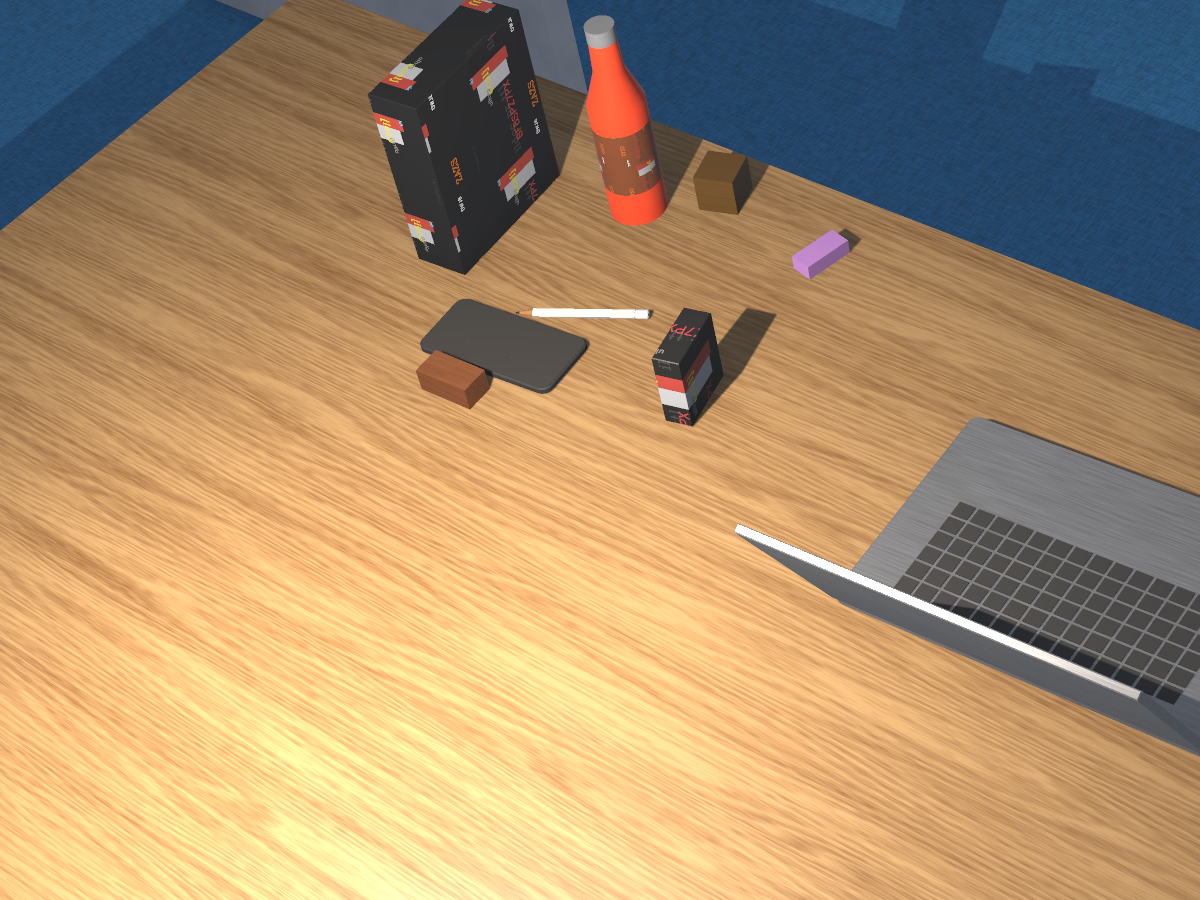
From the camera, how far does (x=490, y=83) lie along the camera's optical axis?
2464 millimetres

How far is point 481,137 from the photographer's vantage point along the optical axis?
2480mm

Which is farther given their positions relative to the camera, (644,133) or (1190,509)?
(644,133)

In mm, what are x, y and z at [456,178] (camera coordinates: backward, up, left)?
(-2468, 269, 142)

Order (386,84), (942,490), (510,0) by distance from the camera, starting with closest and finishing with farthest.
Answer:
1. (942,490)
2. (386,84)
3. (510,0)

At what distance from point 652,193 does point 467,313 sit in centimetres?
22.5

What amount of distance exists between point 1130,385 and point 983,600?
28.9 cm

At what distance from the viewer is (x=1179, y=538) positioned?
2.114 m

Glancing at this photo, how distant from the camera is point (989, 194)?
133.59 inches

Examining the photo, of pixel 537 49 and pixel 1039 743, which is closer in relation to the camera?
pixel 1039 743

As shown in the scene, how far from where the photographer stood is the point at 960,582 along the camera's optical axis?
212.3 cm

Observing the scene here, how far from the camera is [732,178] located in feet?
8.190

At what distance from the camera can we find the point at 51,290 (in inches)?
103.82

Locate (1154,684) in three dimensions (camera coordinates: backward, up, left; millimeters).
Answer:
(-2013, -189, -448)

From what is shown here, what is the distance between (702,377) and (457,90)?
0.380 metres

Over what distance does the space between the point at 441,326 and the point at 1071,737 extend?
794 mm

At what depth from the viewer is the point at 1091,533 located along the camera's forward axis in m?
2.135
